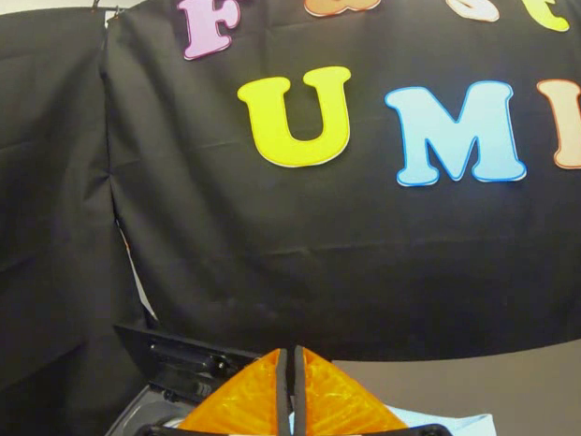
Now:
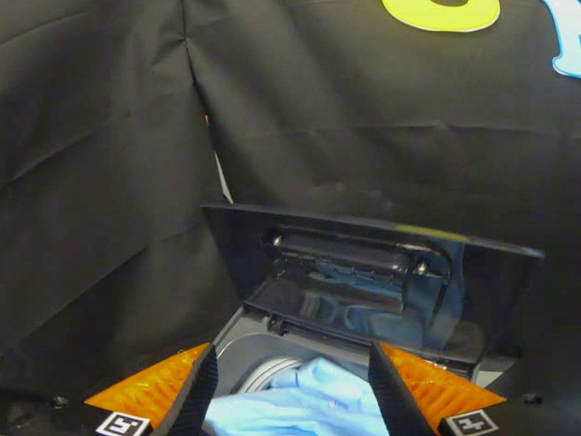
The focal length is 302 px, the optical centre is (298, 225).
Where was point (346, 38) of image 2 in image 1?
[225, 180]
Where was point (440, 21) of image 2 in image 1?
[299, 156]
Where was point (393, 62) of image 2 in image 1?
[257, 198]
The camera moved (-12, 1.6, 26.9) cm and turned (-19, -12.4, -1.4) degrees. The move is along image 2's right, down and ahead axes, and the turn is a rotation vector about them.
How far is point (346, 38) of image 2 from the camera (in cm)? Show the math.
Match in image 1: (225, 180)
Lens distortion: too large to triangulate
Depth by eye ≈ 48.3 cm
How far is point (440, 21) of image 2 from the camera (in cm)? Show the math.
Match in image 1: (299, 156)
Lens distortion: too large to triangulate
Depth by eye ≈ 40.1 cm
